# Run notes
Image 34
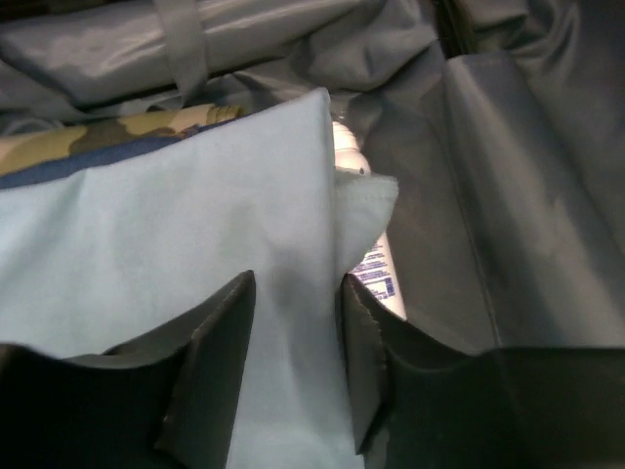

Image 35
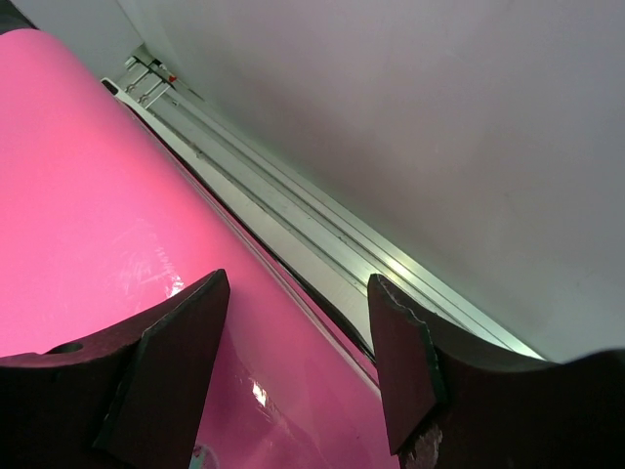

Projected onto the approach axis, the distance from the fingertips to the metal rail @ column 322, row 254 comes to 149 mm.
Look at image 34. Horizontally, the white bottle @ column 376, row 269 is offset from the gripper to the right.
